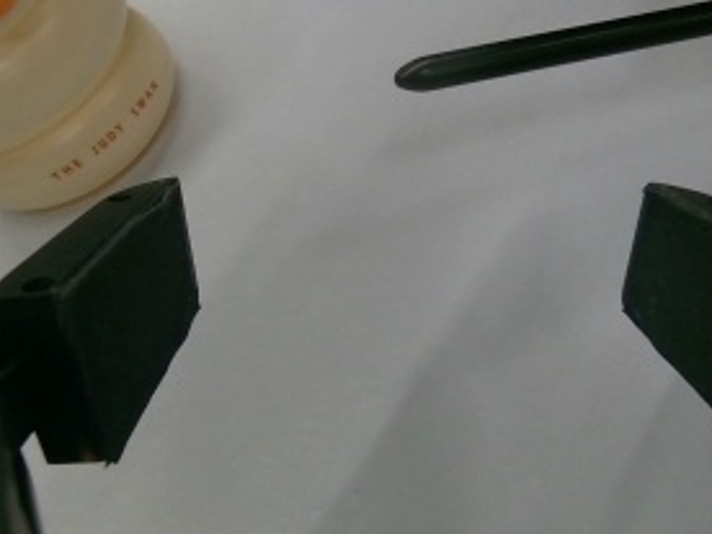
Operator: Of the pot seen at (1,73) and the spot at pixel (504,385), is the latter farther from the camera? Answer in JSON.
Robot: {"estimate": false}
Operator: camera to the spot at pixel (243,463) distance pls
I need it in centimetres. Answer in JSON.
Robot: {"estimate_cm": 15.8}
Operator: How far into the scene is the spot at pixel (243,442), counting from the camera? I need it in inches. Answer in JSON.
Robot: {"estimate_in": 6.4}
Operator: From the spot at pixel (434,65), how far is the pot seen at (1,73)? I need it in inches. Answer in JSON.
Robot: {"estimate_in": 5.6}
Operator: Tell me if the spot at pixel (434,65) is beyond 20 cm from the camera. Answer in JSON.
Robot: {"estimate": false}
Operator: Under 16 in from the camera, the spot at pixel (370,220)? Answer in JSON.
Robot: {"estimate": true}
